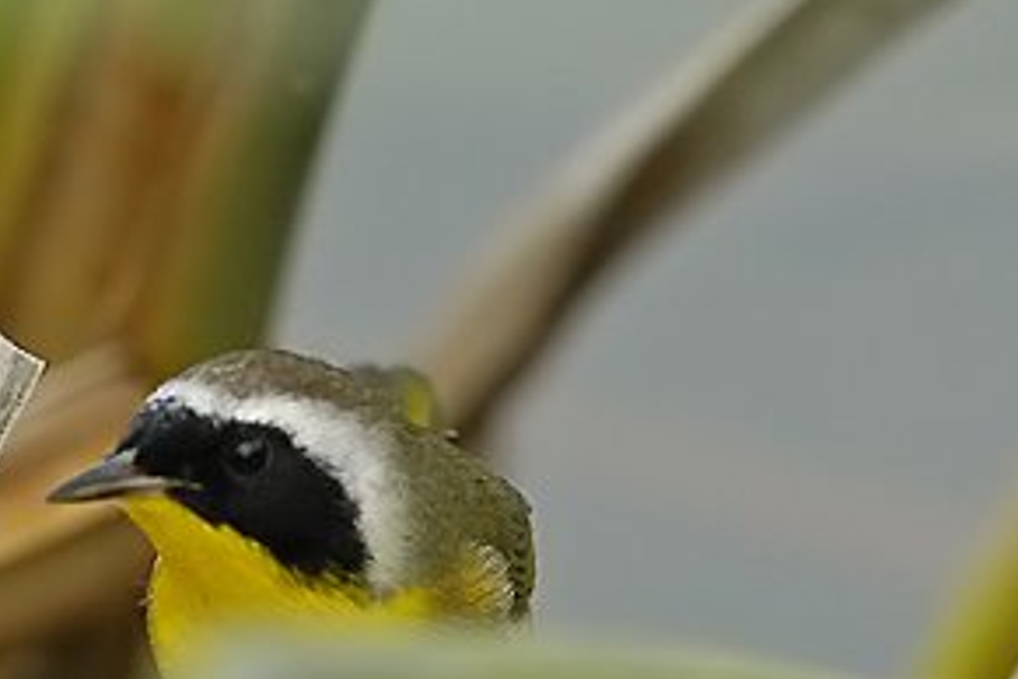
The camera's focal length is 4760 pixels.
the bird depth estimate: 54 centimetres
